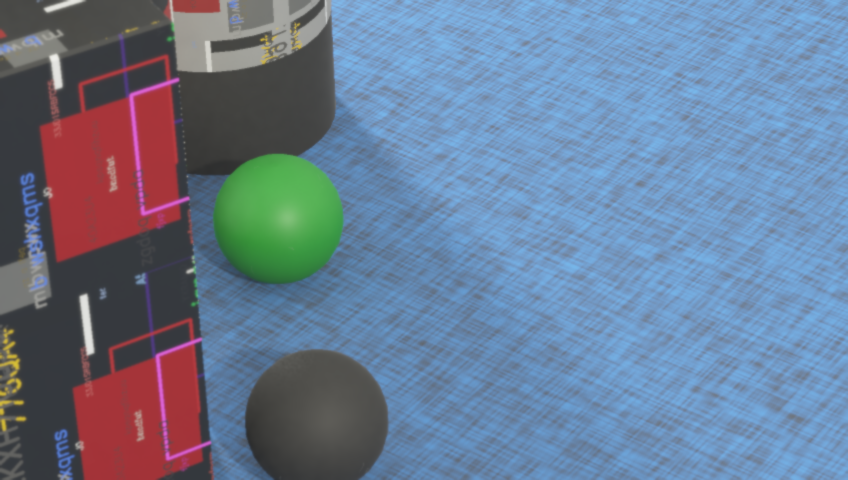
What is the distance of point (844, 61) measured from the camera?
0.920 m

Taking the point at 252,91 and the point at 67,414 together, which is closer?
the point at 67,414

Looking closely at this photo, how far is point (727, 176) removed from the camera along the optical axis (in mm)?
865

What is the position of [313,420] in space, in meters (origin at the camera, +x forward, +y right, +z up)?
(0.719, -0.030, -0.049)

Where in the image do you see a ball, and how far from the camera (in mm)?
(278, 219), 797 mm

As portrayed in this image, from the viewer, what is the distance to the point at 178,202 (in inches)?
22.85

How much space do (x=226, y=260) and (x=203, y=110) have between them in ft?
0.177

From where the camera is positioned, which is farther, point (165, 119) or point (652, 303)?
point (652, 303)

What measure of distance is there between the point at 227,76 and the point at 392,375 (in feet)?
0.406

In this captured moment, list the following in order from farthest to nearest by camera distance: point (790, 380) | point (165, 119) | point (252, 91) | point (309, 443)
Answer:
point (252, 91), point (790, 380), point (309, 443), point (165, 119)

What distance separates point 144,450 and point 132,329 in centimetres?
3.5

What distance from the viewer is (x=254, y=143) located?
867mm

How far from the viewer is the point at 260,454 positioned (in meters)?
0.729

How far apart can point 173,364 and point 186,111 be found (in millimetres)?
265

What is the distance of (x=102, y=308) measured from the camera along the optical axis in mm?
584

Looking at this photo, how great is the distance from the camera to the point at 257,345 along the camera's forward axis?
0.799m

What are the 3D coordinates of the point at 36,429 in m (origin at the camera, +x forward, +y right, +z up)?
(0.592, -0.086, -0.042)

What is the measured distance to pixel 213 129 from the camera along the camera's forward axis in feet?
2.825
